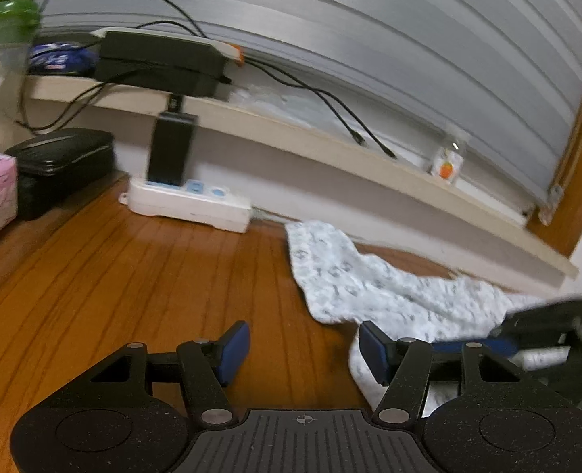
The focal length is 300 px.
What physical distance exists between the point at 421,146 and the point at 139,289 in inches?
17.01

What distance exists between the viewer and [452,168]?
38.3 centimetres

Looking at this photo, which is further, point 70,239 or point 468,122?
point 468,122

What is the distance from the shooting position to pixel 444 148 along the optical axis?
387 mm

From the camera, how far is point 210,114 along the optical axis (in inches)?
11.23

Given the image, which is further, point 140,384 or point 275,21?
point 275,21

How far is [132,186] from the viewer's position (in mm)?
259

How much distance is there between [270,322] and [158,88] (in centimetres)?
25.4

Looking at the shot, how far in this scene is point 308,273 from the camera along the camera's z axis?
253 mm

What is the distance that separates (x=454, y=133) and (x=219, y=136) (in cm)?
32.7

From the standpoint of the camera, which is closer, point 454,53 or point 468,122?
point 454,53

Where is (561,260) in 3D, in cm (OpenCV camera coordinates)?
(53.8, 3.8, 41.9)

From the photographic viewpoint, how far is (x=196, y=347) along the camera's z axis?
94 mm

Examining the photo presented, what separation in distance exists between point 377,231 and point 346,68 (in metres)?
0.233

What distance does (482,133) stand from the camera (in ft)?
1.354

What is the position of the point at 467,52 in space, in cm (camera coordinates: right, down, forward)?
(27.3, -29.8, 35.1)

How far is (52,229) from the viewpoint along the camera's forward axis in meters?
0.195

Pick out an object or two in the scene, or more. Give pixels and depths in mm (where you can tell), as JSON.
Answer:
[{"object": "black case", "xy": [63, 168], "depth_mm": 198}, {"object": "window ledge", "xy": [339, 144]}, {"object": "white patterned garment", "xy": [379, 285], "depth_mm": 270}, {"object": "white power strip", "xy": [186, 204], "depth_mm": 275}, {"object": "bare wooden table", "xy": [117, 285], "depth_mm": 179}]
